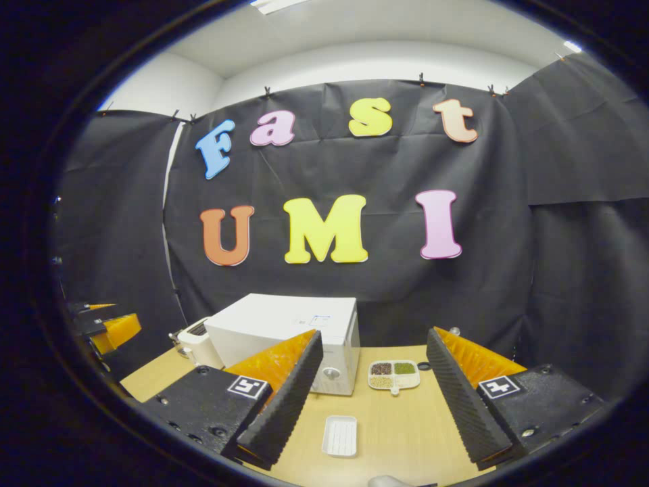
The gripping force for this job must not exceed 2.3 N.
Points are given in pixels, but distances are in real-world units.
What's the straight distance from the spot at pixel [349, 88] over to the spot at pixel [254, 362]? Answer in a sentence.

I get 119.2 centimetres.

Please compute the straight-line distance between the compartmented food dish at [394, 376] and the spot at pixel [347, 258]. Answer in a sentence.

My estimate is 52.8 centimetres.

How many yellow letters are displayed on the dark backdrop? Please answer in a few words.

Two yellow letters

Tell me which of the spot at pixel [465, 306] and the compartmented food dish at [394, 376] sits nearer to the lens. Answer in a sentence.

The compartmented food dish at [394, 376] is closer to the camera.

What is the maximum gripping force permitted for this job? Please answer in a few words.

2.3 N

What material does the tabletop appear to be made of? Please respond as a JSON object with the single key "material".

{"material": "wood"}

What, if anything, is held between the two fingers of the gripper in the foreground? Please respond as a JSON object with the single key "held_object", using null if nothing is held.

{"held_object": null}

